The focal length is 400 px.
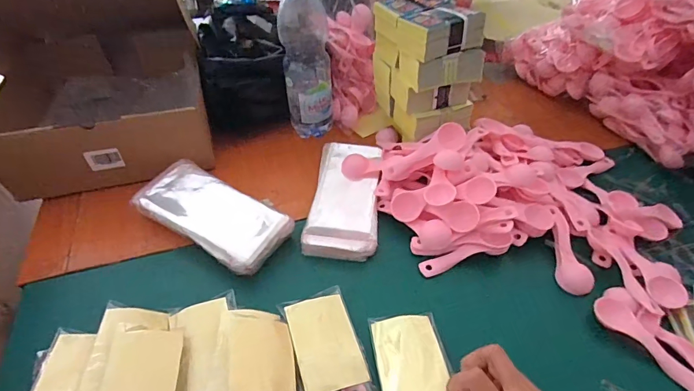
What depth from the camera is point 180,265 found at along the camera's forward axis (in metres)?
0.473

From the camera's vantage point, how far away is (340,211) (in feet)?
1.660

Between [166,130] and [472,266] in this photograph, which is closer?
[472,266]

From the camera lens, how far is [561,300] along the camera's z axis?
0.430 m

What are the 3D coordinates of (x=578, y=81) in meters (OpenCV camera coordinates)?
(0.385, -0.190, 0.668)

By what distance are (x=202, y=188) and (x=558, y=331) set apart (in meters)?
0.434

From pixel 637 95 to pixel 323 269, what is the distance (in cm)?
54.2

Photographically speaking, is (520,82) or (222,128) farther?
(520,82)

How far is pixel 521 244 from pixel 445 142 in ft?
0.497

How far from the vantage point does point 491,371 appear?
31.4 centimetres

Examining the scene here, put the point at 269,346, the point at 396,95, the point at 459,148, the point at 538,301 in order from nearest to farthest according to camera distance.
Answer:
the point at 269,346 → the point at 538,301 → the point at 459,148 → the point at 396,95

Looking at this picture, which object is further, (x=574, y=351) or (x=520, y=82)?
(x=520, y=82)

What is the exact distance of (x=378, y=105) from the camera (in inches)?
25.93

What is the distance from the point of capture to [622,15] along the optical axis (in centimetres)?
58.2

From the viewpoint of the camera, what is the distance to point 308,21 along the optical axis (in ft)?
1.658

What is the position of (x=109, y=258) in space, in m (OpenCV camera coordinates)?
(-0.277, 0.074, 0.466)

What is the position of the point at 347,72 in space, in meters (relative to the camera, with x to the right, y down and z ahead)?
(0.001, -0.200, 0.649)

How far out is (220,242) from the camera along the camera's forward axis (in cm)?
43.9

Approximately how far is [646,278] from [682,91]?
12.13 inches

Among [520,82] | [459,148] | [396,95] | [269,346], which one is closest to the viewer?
[269,346]

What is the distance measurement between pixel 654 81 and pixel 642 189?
0.549 feet

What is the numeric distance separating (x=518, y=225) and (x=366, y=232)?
183mm

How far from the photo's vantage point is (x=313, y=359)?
37.8 cm
